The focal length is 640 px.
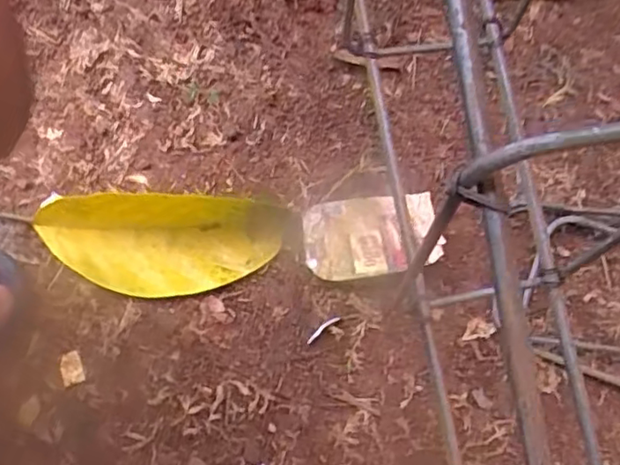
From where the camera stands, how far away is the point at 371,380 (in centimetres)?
48.6

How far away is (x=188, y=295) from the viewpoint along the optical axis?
0.49m

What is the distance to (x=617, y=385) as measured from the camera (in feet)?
1.62

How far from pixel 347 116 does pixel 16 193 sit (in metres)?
0.28

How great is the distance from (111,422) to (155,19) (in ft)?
1.13

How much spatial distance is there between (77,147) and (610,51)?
0.47 m

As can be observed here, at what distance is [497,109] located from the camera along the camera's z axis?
0.52 meters

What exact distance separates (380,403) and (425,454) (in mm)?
50

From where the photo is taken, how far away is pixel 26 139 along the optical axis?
0.52 metres

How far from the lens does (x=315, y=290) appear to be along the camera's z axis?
1.637ft

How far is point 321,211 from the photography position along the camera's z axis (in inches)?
20.20

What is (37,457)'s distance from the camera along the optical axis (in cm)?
46.3

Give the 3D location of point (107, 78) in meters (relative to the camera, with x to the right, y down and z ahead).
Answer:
(-0.174, -0.132, 0.544)

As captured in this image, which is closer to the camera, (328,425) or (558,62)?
(328,425)

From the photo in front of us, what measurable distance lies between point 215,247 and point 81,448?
17.7 centimetres

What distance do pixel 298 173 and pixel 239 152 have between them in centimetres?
5.1

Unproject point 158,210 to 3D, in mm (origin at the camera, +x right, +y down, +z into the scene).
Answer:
(-110, -16, 462)

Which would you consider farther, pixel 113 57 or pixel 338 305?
pixel 113 57

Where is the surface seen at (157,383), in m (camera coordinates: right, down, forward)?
(-0.115, 0.113, 0.477)

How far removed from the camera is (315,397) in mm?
482

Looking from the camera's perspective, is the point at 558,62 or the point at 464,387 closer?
the point at 464,387
